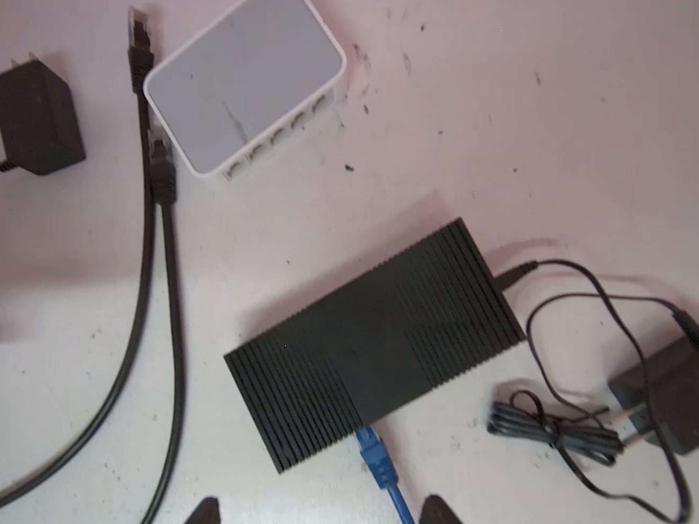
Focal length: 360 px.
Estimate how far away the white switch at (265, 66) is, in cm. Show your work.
True span ~ 10.4 cm
Endpoints: (171, 140), (323, 21)
Span in the image = sqrt((323 - 171)**2 + (140 - 21)**2) = 193 px
Distance = focal length * true span / span in the image = 360 * 10.4 / 193 = 19.4 cm
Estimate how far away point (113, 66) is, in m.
0.232
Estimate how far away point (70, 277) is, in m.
0.231
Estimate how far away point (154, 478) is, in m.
0.221
